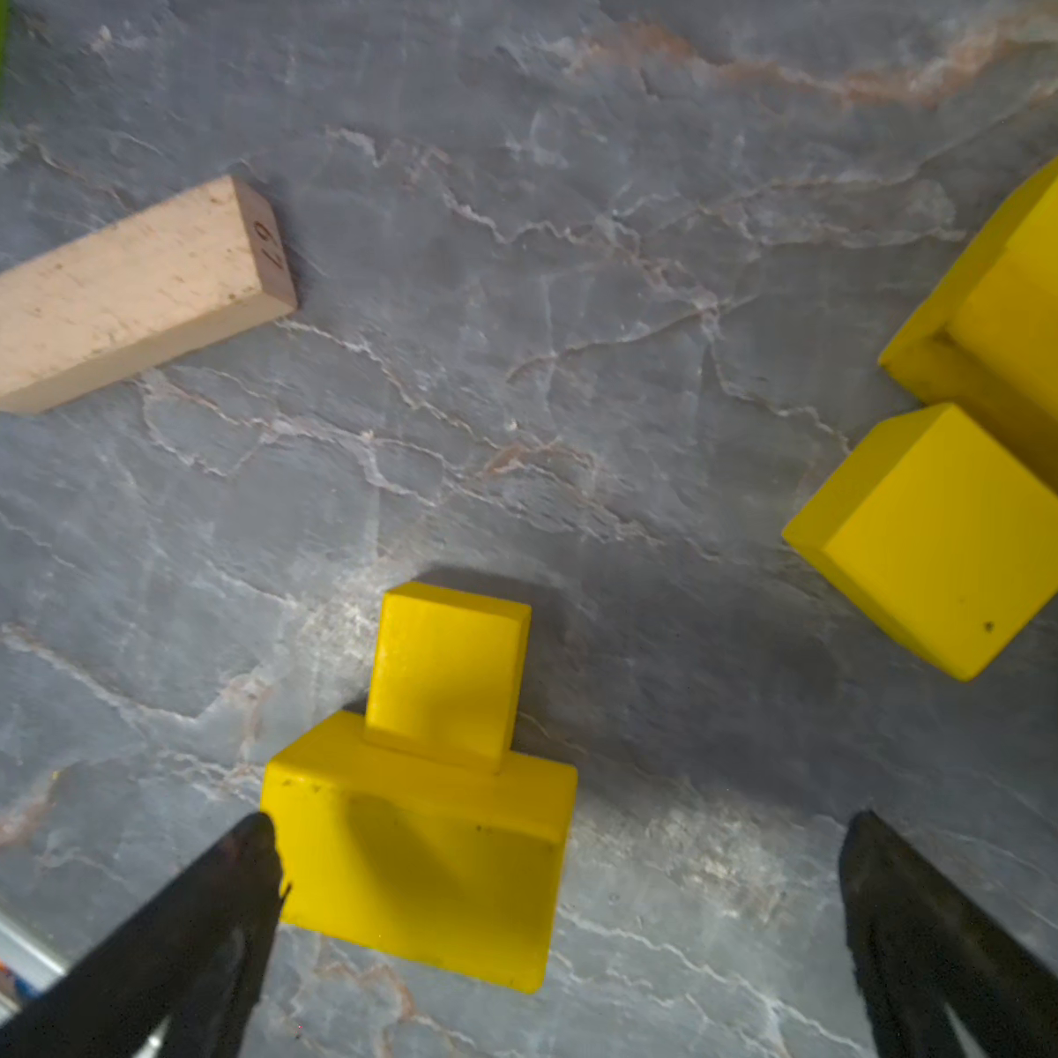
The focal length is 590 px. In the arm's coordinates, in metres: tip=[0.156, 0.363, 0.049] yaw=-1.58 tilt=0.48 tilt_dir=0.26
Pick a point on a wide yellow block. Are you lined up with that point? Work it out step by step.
Wide yellow block: at (419, 862)
Going straight down, the gripper lands at: (568, 802)
Gap right in the picture ≈ -0.027 m
Gap up in the picture ≈ -0.009 m
Picture right, in the arm's axes = (cos(yaw), sin(yaw)) = (cos(-1.58), sin(-1.58)) = (-0.009, -1.000)
Picture up, in the arm's axes = (-sin(yaw), cos(yaw)) = (1.000, -0.009)
Move = gap right × picture right + gap up × picture up = -0.027 × (-0.009, -1.000) + (-0.009) × (1.000, -0.009) = (-0.009, 0.027) m
New position = tip + move = (0.156, 0.363) + (-0.009, 0.027) = (0.147, 0.390) m
Distance to move = √((-0.009)² + 0.027²) = 0.028 m
Lined up (within 0.02 m)? 0.028 ≥ 0.02, so no
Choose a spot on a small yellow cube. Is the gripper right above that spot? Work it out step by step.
Small yellow cube: at (447, 674)
Going straight down, the gripper lands at: (568, 802)
Gap right in the picture ≈ -0.025 m
Gap up in the picture ≈ 0.021 m
Picture right, in the arm's axes = (cos(yaw), sin(yaw)) = (cos(-1.58), sin(-1.58)) = (-0.009, -1.000)
Picture up, in the arm's axes = (-sin(yaw), cos(yaw)) = (1.000, -0.009)
Move = gap right × picture right + gap up × picture up = -0.025 × (-0.009, -1.000) + 0.021 × (1.000, -0.009) = (0.021, 0.025) m
New position = tip + move = (0.156, 0.363) + (0.021, 0.025) = (0.177, 0.388) m
Distance to move = √(0.021² + 0.025²) = 0.033 m
Lined up (within 0.02 m)? 0.033 ≥ 0.02, so no
